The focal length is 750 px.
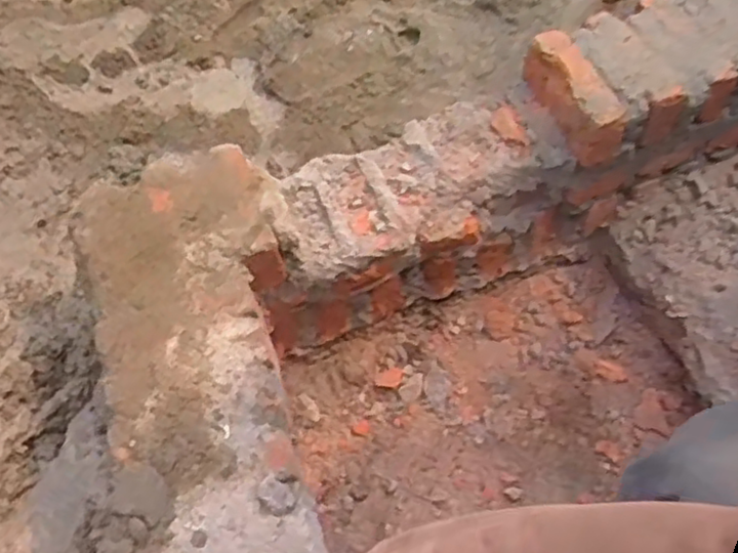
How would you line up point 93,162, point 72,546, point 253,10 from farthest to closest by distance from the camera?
point 253,10, point 93,162, point 72,546

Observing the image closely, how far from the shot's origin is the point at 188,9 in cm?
124.3

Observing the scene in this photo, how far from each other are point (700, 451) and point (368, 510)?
0.53 metres

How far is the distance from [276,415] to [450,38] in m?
0.70

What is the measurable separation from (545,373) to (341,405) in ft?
0.88

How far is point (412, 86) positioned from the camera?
1113mm

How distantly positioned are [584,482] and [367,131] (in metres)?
0.57

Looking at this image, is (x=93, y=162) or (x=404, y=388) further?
(x=93, y=162)

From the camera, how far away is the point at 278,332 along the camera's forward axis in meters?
0.92

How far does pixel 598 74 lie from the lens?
820 mm

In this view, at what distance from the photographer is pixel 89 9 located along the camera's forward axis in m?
1.28

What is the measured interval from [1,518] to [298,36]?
812mm

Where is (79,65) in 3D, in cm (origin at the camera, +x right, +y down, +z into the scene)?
(-46.0, -33.6, 119.0)

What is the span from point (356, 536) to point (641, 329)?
439 mm

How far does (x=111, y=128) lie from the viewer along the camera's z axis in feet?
3.71

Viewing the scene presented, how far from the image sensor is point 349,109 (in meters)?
1.14

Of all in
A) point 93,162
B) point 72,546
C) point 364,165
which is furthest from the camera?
point 93,162

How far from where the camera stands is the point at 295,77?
1186 mm

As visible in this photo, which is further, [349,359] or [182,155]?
[182,155]

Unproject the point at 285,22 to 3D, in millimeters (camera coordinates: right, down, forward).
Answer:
(-134, -410, 1204)

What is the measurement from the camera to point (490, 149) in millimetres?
884

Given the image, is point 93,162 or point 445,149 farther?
point 93,162

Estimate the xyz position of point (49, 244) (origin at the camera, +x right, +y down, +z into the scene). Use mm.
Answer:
(-443, -45, 1038)
